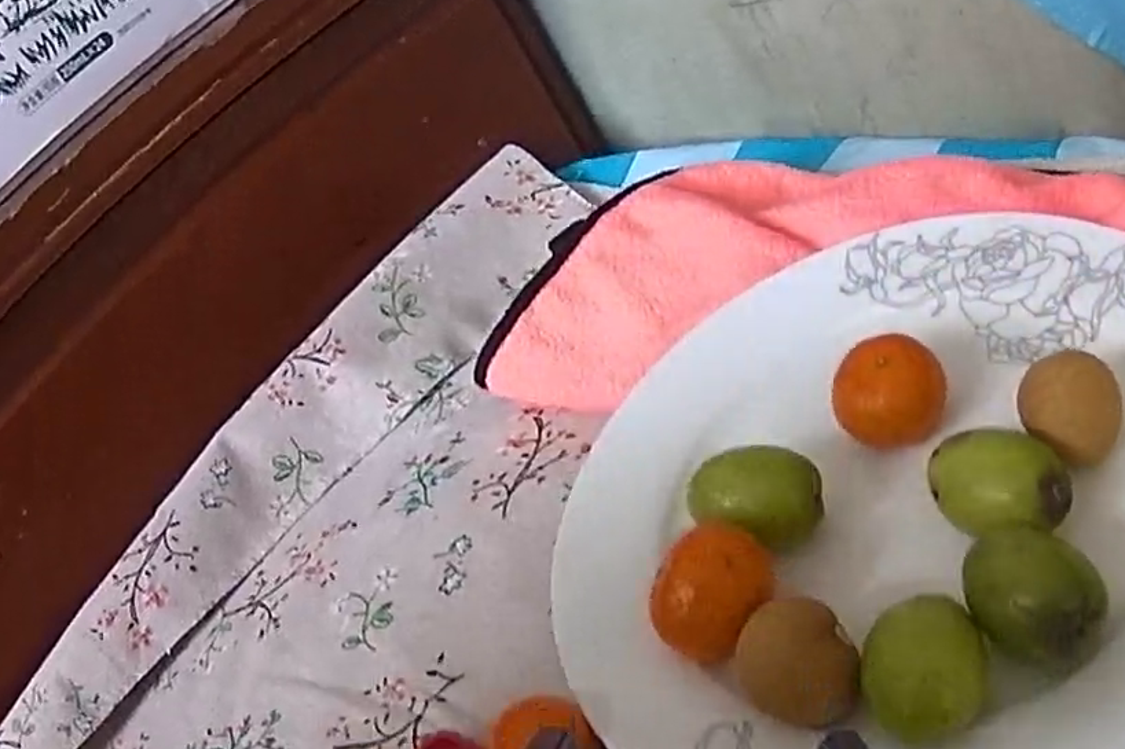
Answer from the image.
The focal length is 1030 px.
The horizontal direction the pink towel seen at [682, 243] must move in the image to reach the green fruit seen at [926, 665] is right.
The way the pink towel seen at [682, 243] must go, vertically in the frame, to land at the green fruit seen at [926, 665] is down.
the pink towel seen at [682, 243] is the destination; in depth from the camera, the green fruit seen at [926, 665] goes farther
